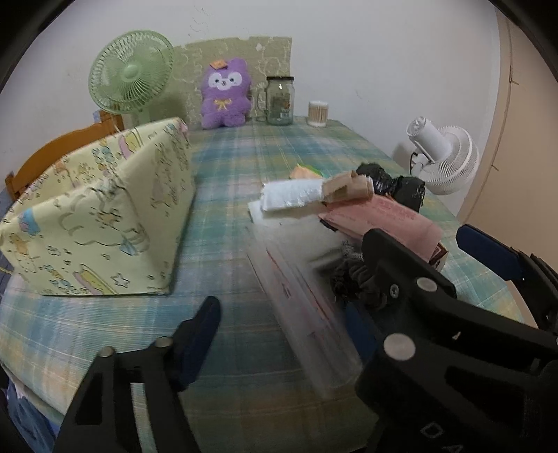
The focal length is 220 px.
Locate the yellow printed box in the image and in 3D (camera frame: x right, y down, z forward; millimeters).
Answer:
[104,216], at (-95, -15, 85)

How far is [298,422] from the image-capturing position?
0.088 m

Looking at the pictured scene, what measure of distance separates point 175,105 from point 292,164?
0.506 meters

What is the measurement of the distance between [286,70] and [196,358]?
0.710m

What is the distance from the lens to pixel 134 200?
0.096 m

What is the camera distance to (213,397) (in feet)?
0.317

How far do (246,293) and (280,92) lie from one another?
52.1 cm

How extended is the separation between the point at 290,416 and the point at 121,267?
14.0cm

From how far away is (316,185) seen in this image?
6.45 inches

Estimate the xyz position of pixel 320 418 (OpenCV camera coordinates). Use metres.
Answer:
(0.022, 0.099, 0.090)

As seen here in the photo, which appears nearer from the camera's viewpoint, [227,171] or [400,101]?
[227,171]

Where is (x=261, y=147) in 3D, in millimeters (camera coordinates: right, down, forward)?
(-36, -180, 373)

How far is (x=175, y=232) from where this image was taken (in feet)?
0.546

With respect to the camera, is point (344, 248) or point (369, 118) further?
point (369, 118)

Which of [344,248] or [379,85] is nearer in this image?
[344,248]

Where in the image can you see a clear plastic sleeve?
[307, 313]

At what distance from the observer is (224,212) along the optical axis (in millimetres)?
222

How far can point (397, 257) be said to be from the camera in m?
0.076

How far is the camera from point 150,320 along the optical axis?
0.422 ft
